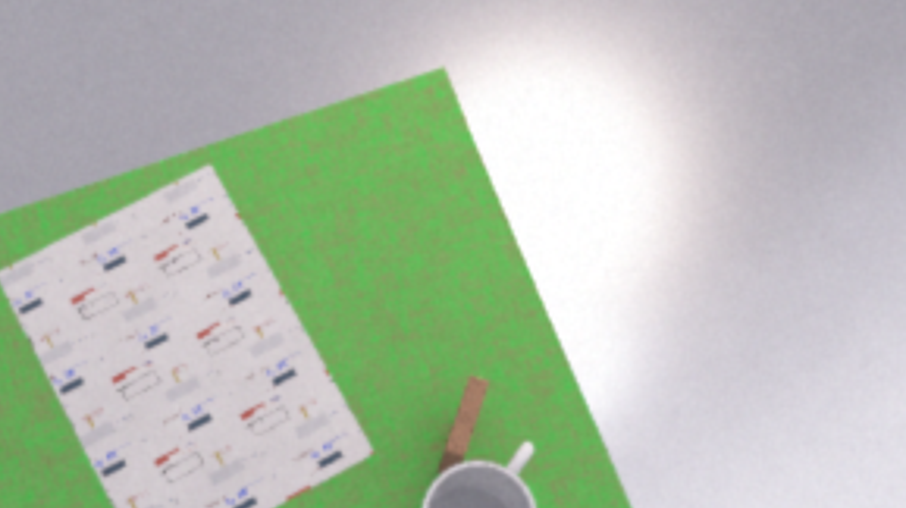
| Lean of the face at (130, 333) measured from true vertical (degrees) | 90 deg |
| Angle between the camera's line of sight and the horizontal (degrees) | 70 deg |
